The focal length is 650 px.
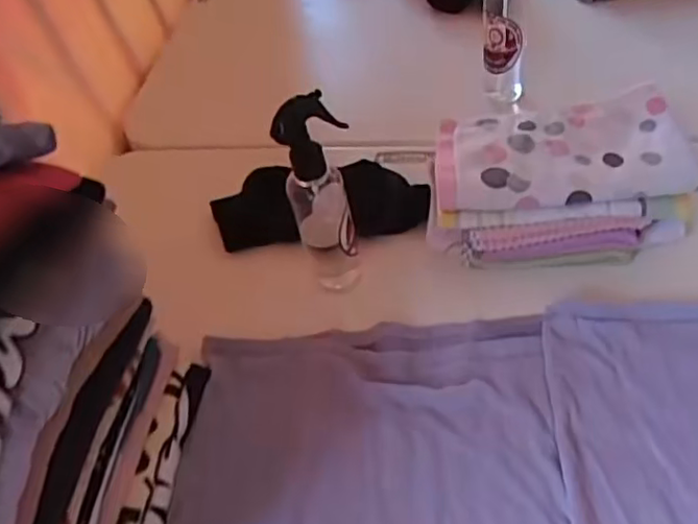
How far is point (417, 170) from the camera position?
27.43 inches

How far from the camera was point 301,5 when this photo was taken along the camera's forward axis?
1035mm

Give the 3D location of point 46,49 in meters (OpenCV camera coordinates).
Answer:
(-0.319, -0.230, 0.746)

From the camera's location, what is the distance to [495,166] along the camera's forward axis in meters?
0.569

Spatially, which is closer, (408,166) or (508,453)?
(508,453)

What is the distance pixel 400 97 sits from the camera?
101.0 cm

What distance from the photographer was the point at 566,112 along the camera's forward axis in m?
0.593

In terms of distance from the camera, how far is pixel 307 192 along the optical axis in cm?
52.2

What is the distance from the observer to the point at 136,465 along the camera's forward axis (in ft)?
1.582

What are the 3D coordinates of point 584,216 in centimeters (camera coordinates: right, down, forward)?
(20.7, -4.0, 54.6)

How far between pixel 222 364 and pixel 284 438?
0.092 metres

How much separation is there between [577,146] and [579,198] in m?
0.061

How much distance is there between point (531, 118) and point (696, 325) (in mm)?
239

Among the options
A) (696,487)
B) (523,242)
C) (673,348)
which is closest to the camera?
(696,487)

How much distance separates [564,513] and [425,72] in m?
0.699

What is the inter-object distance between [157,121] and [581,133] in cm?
66.4

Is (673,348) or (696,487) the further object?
(673,348)

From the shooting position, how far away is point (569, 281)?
2.082 feet

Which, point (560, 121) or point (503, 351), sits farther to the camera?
point (560, 121)

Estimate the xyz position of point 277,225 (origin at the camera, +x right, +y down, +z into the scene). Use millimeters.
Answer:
(-66, -36, 645)

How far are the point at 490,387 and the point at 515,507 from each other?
0.310ft

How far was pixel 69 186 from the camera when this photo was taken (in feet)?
1.244

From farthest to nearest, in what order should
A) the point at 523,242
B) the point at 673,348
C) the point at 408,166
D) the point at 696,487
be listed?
the point at 408,166 → the point at 523,242 → the point at 673,348 → the point at 696,487
